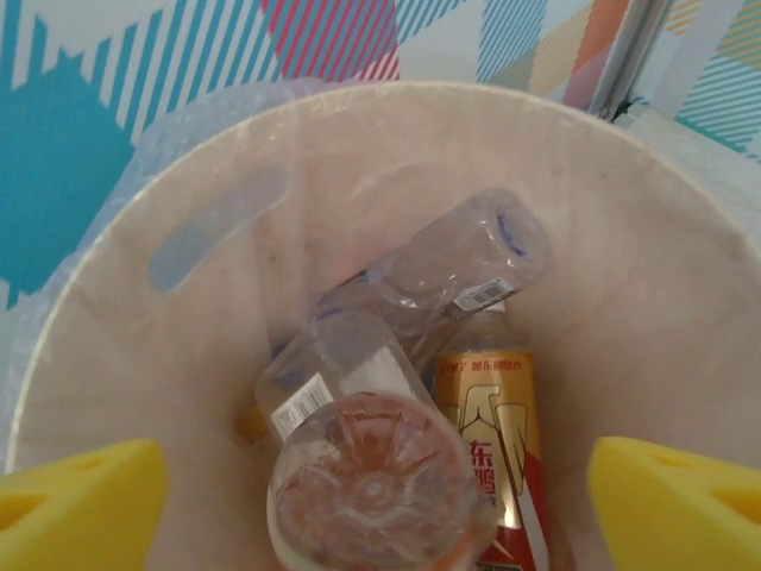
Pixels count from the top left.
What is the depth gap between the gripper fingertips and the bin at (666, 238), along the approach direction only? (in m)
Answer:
0.112
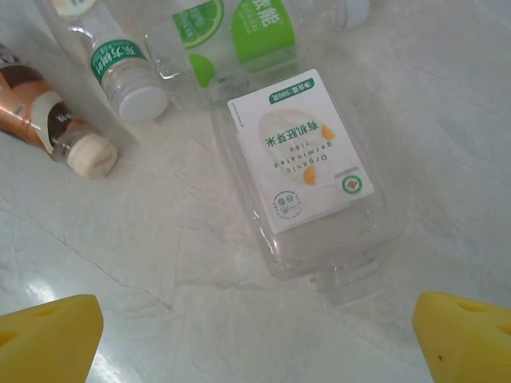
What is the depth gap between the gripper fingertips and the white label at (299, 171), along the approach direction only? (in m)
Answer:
0.104
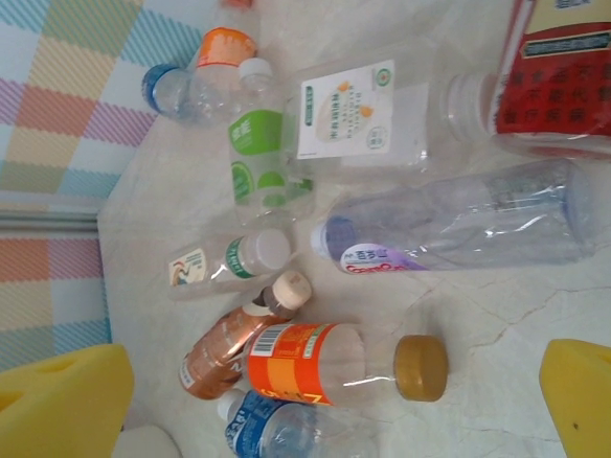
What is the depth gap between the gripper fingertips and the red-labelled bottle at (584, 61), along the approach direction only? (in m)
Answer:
0.114
